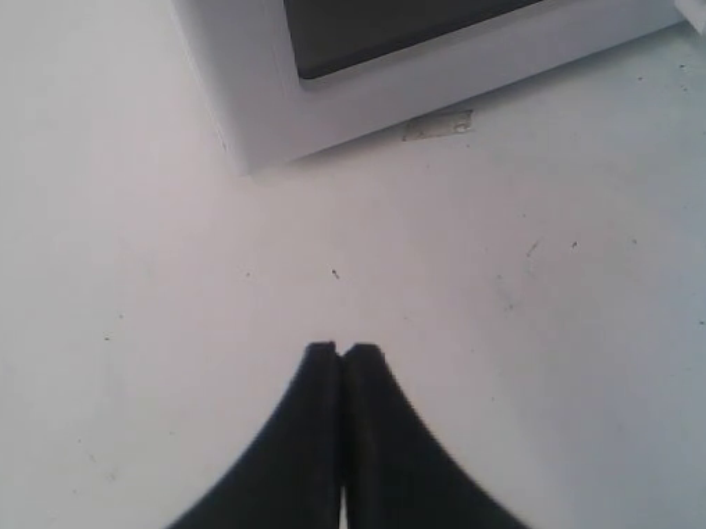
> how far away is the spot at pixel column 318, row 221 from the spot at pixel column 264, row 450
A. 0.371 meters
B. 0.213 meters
A
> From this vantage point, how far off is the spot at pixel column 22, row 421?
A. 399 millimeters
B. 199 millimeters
A
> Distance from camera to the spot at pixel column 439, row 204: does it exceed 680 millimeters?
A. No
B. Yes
A
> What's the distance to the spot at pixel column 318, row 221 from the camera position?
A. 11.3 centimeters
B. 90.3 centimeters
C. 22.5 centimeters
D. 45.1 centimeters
D
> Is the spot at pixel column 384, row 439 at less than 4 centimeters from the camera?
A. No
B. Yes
A
